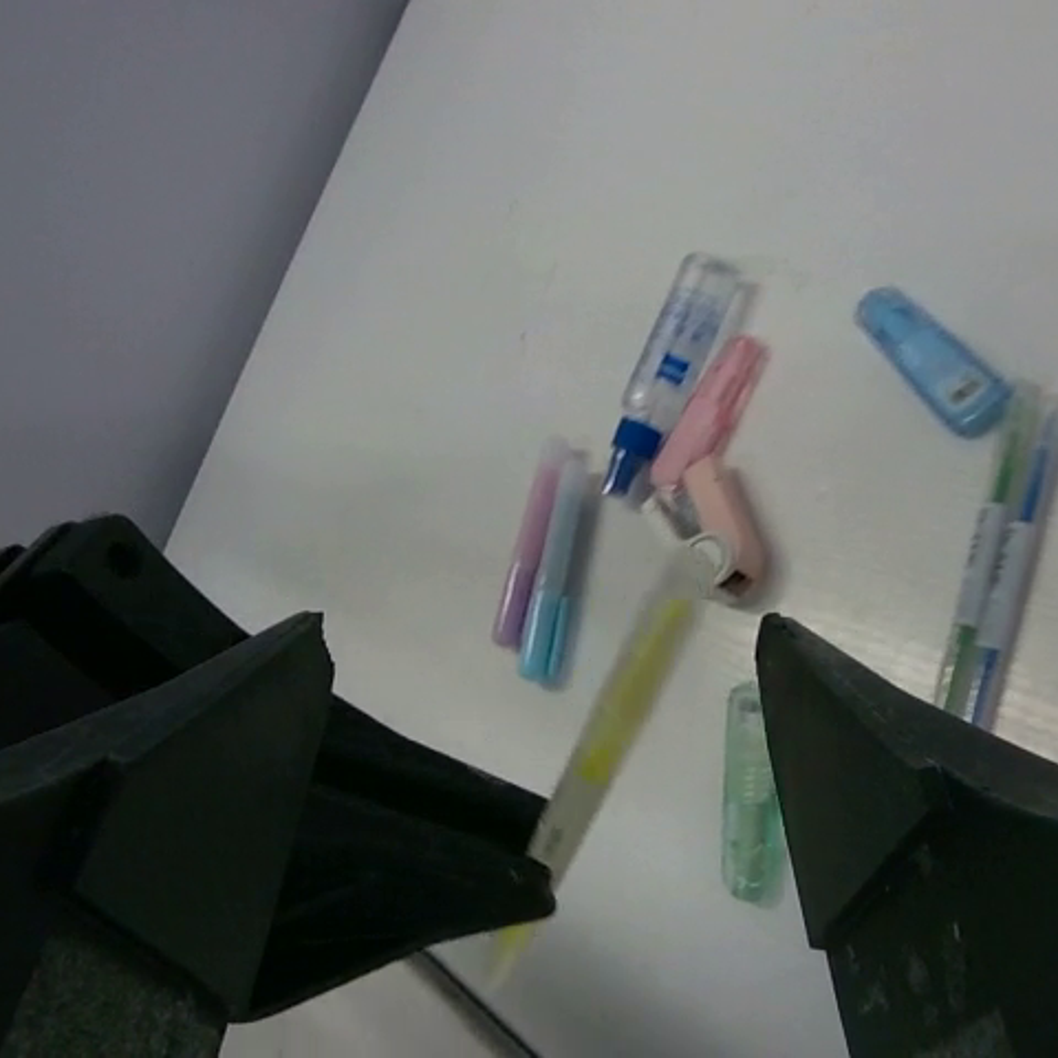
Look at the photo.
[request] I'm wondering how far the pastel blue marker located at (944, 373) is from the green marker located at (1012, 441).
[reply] It comes to 3.8 centimetres.
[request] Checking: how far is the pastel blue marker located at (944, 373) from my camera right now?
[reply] The pastel blue marker located at (944, 373) sits about 34.7 centimetres away.
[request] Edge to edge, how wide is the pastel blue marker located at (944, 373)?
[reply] Somewhere near 2.5 centimetres.
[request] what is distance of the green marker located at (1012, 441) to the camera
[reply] 33.3 centimetres.
